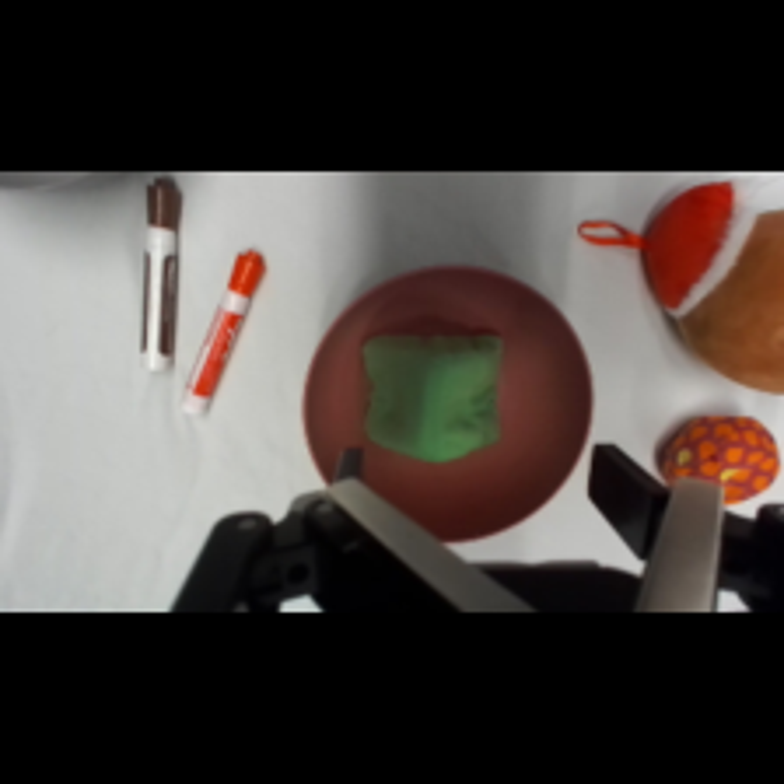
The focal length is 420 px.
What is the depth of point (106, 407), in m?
0.318
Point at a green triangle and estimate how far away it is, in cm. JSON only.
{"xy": [435, 397], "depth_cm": 26.9}
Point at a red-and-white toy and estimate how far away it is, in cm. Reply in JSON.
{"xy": [698, 246], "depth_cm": 25.0}
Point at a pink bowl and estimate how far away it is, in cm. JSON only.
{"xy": [544, 358], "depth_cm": 27.6}
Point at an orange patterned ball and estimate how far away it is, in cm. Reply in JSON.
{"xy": [719, 456], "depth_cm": 28.5}
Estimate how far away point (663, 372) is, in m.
0.309
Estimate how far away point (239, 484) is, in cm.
33.5
